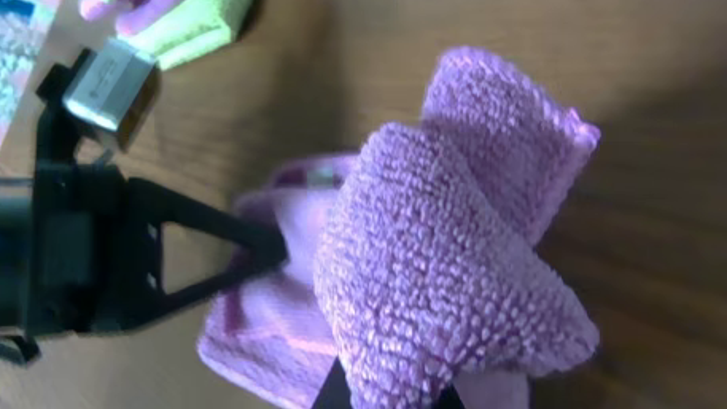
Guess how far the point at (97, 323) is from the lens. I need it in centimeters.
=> 20.3 cm
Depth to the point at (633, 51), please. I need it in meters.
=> 0.175 m
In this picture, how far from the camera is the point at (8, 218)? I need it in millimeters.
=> 203 mm
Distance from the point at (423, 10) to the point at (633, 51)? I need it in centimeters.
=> 10.7 cm
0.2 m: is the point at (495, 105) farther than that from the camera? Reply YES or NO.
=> NO
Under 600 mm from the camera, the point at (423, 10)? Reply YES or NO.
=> YES
